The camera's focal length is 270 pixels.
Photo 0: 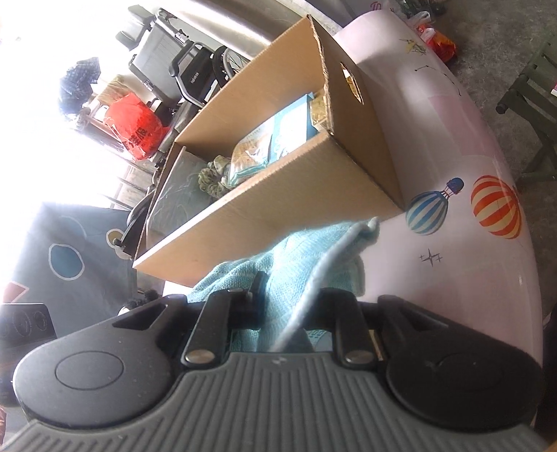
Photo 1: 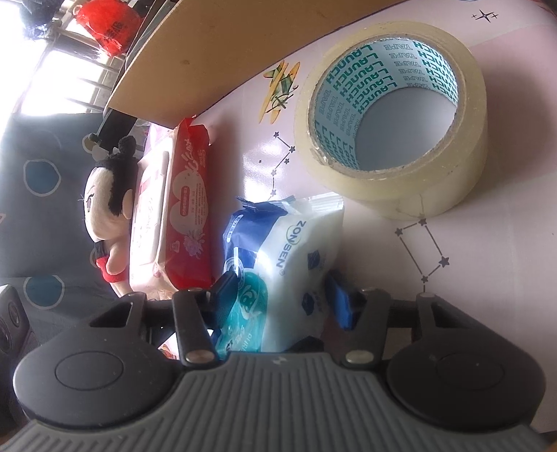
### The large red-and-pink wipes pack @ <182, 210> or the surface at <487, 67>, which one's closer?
surface at <487, 67>

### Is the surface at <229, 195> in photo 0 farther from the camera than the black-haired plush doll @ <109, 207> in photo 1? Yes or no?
No

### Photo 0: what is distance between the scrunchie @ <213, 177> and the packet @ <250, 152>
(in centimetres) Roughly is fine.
10

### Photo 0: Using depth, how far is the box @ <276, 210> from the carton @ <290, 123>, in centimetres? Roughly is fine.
21

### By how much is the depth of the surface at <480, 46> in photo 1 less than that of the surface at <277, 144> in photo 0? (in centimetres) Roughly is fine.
28

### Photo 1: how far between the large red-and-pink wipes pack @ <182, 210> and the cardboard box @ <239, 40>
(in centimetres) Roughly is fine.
17

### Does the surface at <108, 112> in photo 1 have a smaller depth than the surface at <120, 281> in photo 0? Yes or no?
Yes

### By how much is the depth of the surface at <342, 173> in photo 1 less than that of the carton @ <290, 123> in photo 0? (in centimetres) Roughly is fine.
27

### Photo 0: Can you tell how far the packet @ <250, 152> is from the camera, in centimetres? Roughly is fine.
43

